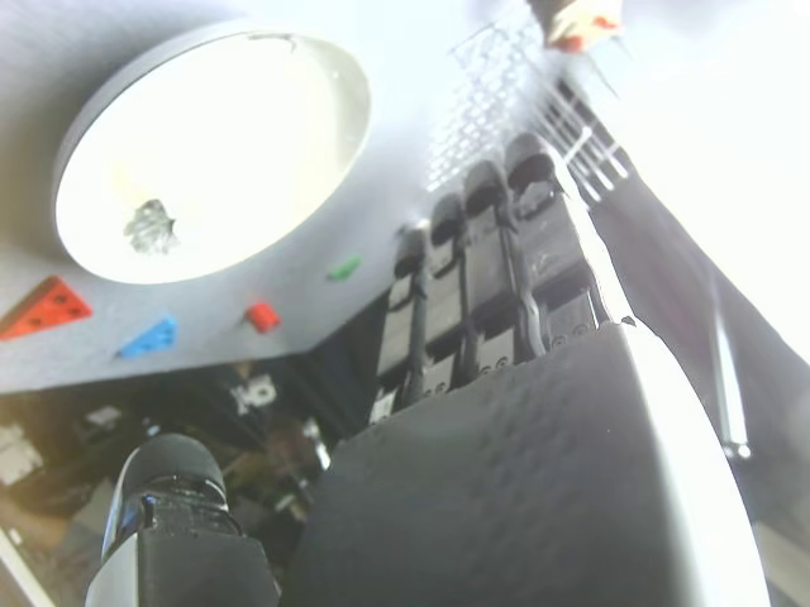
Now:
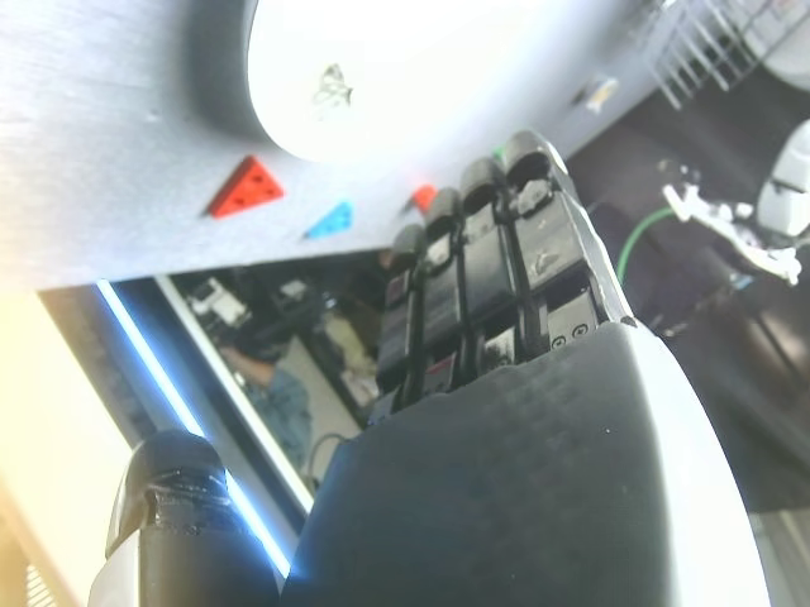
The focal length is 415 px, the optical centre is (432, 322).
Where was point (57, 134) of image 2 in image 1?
out of view
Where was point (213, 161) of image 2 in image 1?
[6, 280]
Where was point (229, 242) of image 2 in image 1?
[17, 365]
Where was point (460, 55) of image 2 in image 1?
[283, 196]
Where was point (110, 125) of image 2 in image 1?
out of view
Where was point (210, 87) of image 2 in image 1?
[12, 214]
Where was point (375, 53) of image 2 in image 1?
[197, 192]
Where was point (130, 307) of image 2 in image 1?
out of view
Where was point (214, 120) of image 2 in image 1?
[13, 243]
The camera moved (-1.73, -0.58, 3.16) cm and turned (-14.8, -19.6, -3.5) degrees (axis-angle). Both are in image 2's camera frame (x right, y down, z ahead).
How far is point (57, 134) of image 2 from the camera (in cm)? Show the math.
Match in image 1: out of view, so can't triangulate
Depth ≈ 16.8 cm
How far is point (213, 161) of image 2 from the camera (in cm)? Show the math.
Match in image 1: (6, 280)
Lens distortion: too large to triangulate
Depth ≈ 24.1 cm
